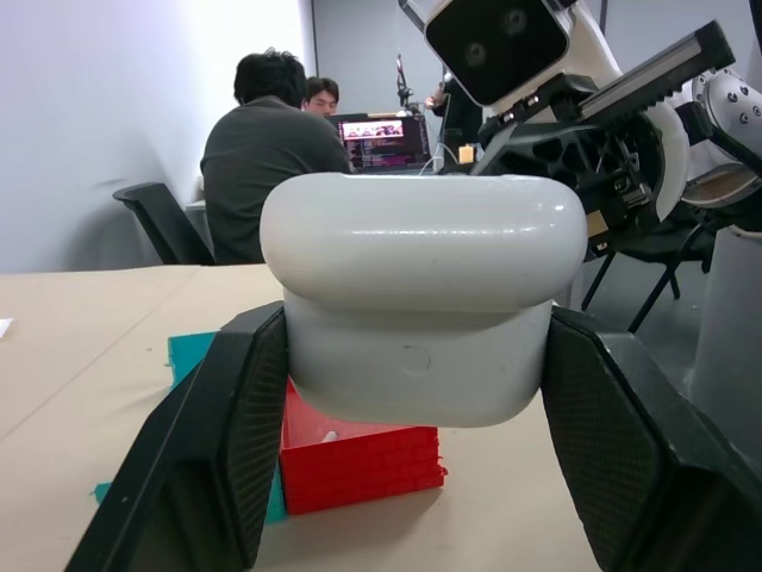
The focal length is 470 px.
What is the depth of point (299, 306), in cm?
8.9
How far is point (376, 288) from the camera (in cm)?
8.0
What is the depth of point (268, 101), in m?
1.11
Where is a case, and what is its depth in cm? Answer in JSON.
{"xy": [423, 298], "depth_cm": 8.1}
